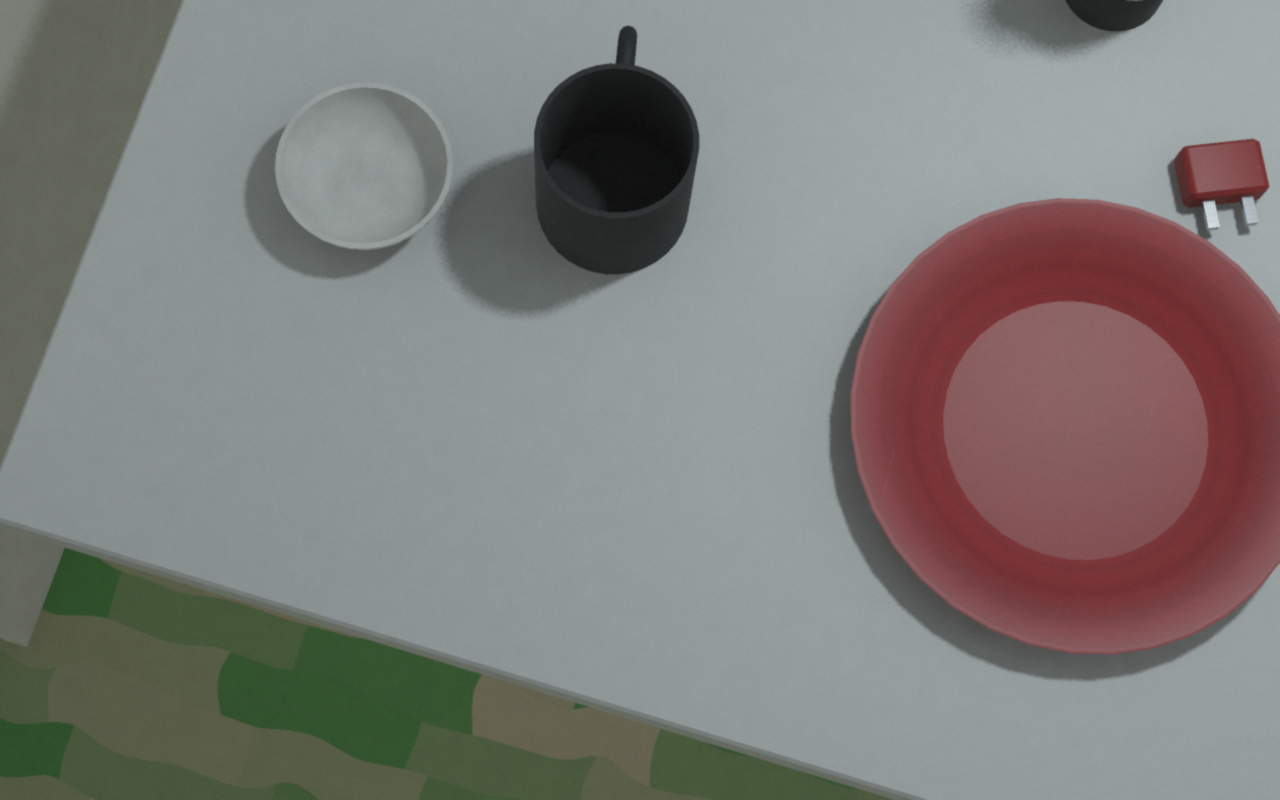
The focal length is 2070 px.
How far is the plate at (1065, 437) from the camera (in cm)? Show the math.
Actual size ≈ 24.8 cm
Opposite edges: (1065, 198), (1065, 651)
Apparent size = 651 - 198 = 453 px
Distance from the camera = focal length · actual size / apparent size = 2070 · 24.8 / 453 = 113.3 cm
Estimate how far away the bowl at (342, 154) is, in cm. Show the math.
Actual size ≈ 9.4 cm
Opposite edges: (286, 126), (441, 204)
Apparent size = √((441 - 286)² + (204 - 126)²) = 174 px
Distance from the camera = focal length · actual size / apparent size = 2070 · 9.4 / 174 = 111.8 cm
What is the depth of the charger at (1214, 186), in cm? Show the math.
Actual size ≈ 4.8 cm
Opposite edges: (1180, 190), (1267, 180)
Apparent size = √((1267 - 1180)² + (190 - 180)²) = 88 px
Distance from the camera = focal length · actual size / apparent size = 2070 · 4.8 / 88 = 112.9 cm
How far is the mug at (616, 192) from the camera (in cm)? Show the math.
Actual size ≈ 11.9 cm
Opposite edges: (616, 53), (616, 273)
Apparent size = 273 - 53 = 220 px
Distance from the camera = focal length · actual size / apparent size = 2070 · 11.9 / 220 = 112.0 cm
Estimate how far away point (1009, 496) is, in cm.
110.8
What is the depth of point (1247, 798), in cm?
107.5
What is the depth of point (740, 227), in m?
1.15
